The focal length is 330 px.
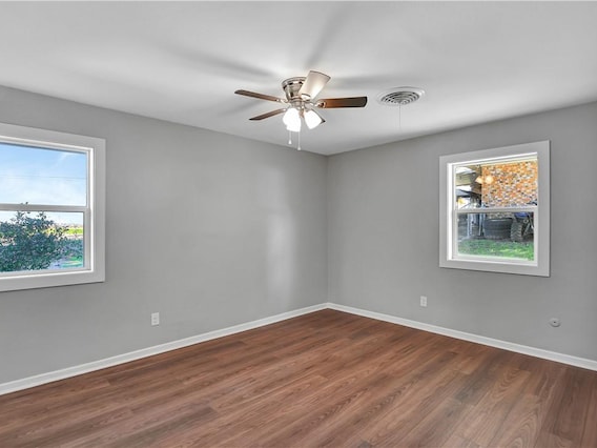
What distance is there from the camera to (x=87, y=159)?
3075 millimetres

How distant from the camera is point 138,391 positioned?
266 centimetres

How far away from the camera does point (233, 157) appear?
4165mm

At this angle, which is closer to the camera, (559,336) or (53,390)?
(53,390)

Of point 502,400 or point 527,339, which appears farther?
point 527,339

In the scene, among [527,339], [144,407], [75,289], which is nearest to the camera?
[144,407]

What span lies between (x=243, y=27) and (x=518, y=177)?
325 cm

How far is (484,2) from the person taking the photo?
1.74m

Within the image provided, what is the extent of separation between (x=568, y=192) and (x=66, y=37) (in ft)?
13.9

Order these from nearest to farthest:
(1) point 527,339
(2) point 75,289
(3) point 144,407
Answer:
(3) point 144,407
(2) point 75,289
(1) point 527,339

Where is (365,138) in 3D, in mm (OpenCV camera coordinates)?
(857, -1108, 4372)

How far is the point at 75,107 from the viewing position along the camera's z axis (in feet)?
9.69

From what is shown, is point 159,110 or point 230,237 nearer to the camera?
point 159,110

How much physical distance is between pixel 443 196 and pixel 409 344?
1.80 metres

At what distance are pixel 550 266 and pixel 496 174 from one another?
1098 mm

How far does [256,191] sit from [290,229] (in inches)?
31.6

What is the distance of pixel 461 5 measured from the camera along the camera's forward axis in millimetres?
1756

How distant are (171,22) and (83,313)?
2.57 meters

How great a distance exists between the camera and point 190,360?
3.29m

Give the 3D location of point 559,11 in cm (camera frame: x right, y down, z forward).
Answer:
(136, -111, 181)

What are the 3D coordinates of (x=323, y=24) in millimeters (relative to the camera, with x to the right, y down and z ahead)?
(136, -1120, 1890)

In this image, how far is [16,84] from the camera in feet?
8.43

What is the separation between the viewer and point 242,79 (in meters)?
2.55
